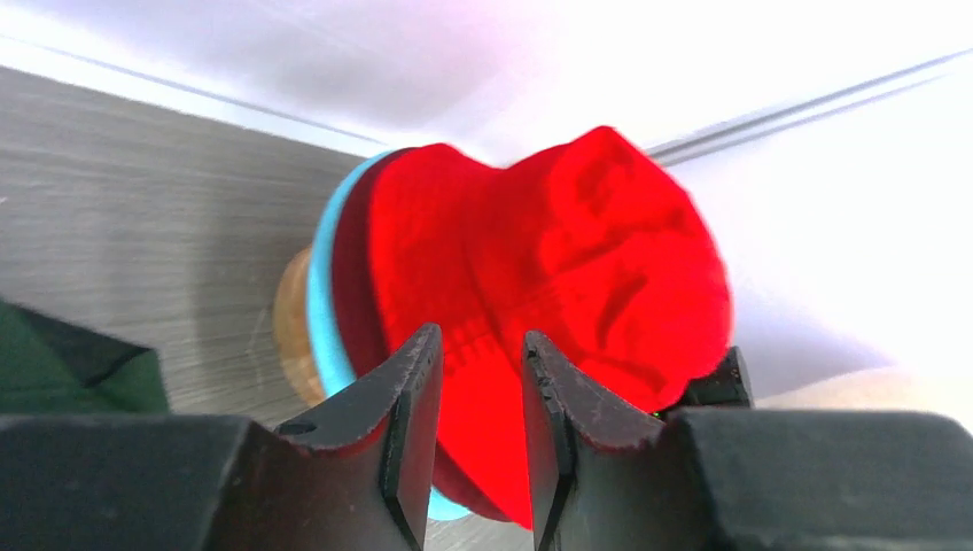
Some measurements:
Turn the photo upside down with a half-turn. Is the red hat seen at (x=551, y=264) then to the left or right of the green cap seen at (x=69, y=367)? left
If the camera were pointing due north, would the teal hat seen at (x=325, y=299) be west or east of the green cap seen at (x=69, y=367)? east
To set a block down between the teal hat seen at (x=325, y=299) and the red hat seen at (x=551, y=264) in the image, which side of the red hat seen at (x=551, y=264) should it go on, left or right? left
